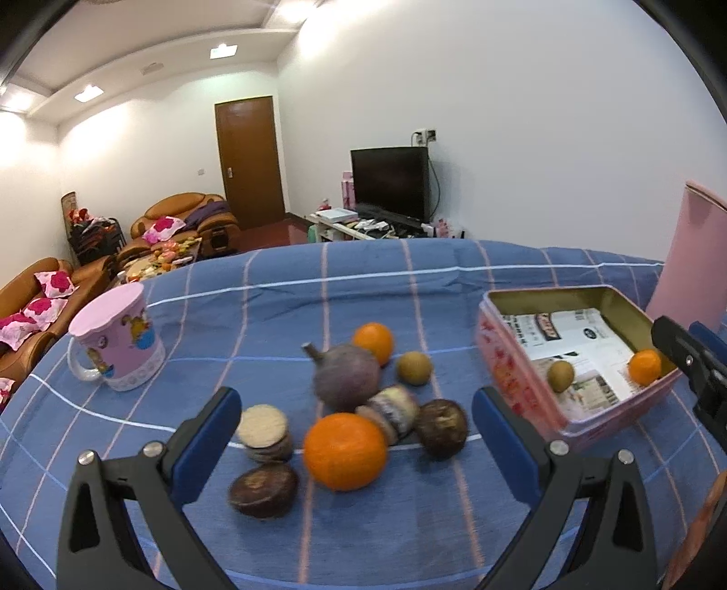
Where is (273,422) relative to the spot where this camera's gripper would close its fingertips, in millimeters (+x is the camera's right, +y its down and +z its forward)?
(-50, 34, 24)

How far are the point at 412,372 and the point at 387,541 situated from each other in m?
0.124

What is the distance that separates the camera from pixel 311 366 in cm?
23.6

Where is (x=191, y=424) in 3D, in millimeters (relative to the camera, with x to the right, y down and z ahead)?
(-55, 38, 75)

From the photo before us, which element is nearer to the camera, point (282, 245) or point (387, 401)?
point (387, 401)

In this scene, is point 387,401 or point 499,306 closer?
point 387,401

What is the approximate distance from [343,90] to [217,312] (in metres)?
2.550

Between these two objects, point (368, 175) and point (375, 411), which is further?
point (368, 175)

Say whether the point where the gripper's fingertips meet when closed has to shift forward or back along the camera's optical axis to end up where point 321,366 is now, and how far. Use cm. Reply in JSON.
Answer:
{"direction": "forward", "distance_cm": 5.2}

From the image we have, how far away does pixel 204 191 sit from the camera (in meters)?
3.393

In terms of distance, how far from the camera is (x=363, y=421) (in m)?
0.148

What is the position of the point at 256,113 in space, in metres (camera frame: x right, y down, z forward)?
(-1.507, -2.997, 3.246)

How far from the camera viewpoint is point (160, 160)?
280.9 cm

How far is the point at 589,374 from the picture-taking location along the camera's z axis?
7.32 inches

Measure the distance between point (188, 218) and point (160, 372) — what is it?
343.1 centimetres

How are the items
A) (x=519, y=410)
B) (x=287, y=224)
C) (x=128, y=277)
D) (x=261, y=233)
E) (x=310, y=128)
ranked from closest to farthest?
(x=519, y=410), (x=128, y=277), (x=310, y=128), (x=261, y=233), (x=287, y=224)

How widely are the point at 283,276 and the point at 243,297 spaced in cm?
5.2

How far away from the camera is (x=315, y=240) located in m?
2.496

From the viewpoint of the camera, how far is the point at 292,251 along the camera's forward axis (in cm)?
31.2

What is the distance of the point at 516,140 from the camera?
933mm

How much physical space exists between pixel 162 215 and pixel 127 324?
372.7cm

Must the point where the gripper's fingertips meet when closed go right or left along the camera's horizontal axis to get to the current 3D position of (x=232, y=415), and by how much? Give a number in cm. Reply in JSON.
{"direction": "left", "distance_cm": 4.8}

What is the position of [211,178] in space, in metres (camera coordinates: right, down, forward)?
(-2.119, -1.951, 3.370)

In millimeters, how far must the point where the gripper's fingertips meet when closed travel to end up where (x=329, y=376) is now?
50

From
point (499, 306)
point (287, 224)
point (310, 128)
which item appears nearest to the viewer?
point (499, 306)

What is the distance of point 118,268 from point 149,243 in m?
0.492

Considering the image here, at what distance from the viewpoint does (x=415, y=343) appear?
253 millimetres
